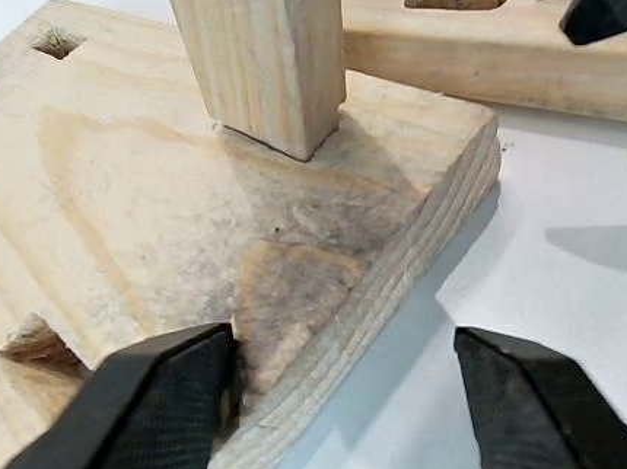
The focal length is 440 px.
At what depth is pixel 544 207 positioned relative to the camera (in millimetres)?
132

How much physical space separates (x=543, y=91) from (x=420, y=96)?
0.162 feet

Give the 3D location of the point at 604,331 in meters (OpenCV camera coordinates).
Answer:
(0.073, 0.024, 0.105)

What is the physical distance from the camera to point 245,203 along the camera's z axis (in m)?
0.118

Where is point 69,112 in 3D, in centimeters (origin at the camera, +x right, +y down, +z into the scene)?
(-8.2, -4.0, 16.4)

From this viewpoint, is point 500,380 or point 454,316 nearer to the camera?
point 500,380

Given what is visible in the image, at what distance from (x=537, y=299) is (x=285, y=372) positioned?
7.3 centimetres

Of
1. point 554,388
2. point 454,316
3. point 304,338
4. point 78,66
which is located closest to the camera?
point 554,388

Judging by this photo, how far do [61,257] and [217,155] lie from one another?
50mm

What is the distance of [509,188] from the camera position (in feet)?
0.459

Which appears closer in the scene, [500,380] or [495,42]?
[500,380]

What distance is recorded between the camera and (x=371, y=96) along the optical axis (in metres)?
0.130

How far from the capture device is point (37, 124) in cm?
16.5

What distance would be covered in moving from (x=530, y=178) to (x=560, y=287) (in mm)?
40

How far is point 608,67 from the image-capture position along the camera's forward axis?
0.132 metres

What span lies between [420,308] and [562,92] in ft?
0.272

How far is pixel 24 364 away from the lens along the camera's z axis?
111mm

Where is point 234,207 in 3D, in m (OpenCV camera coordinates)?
(-0.020, -0.007, 0.118)

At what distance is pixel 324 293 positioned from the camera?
0.095 metres

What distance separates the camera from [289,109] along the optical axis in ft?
0.378

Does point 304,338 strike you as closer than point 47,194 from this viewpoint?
Yes

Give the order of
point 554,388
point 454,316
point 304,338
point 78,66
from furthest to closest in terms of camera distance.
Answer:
point 78,66, point 454,316, point 304,338, point 554,388

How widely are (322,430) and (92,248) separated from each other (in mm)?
78
